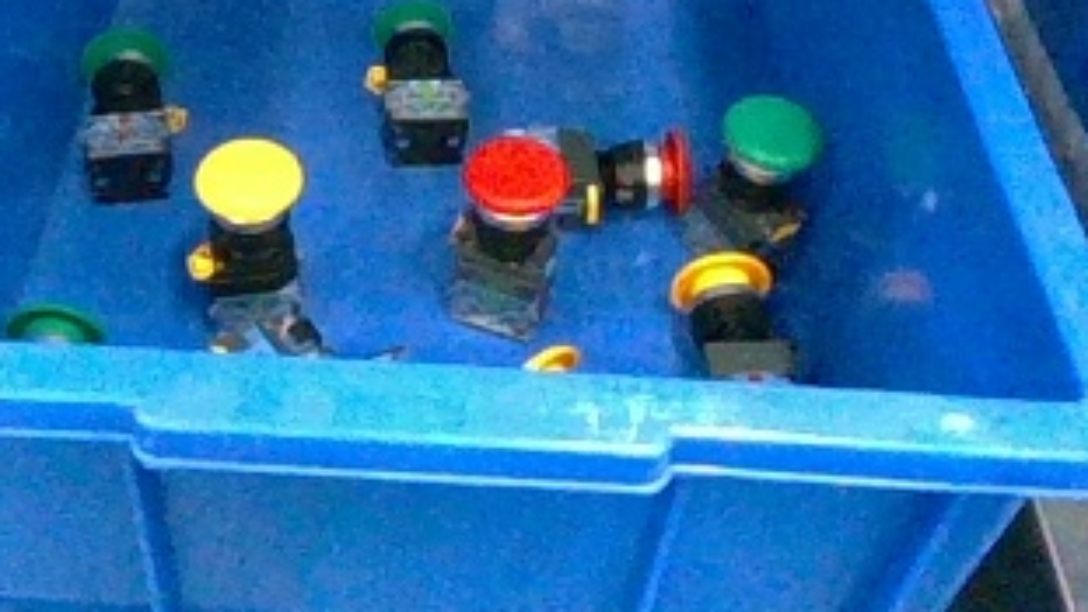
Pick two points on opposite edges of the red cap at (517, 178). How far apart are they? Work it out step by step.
Actual size ≈ 3.9 cm
Endpoints: (463, 178), (568, 178)
Size in pixels = 568 − 463 = 105 px
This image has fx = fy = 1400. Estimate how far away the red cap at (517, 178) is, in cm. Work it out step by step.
Distance = focal length × actual size / size in pixels = 1400 × 3.9 / 105 = 52.0 cm
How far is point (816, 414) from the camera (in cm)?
32.6
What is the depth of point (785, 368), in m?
0.525
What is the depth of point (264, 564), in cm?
38.3
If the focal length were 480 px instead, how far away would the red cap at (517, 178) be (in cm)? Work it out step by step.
Distance = focal length × actual size / size in pixels = 480 × 3.9 / 105 = 17.8 cm
